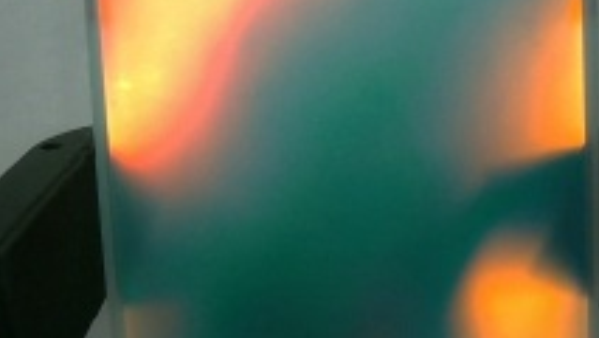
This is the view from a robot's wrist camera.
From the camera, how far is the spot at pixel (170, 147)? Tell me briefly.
The camera is 83 millimeters from the spot at pixel (170, 147).
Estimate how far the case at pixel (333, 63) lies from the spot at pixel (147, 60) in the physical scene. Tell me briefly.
Somewhere around 25 millimeters.
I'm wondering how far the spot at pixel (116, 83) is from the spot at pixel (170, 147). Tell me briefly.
About 11 millimeters, straight-line.
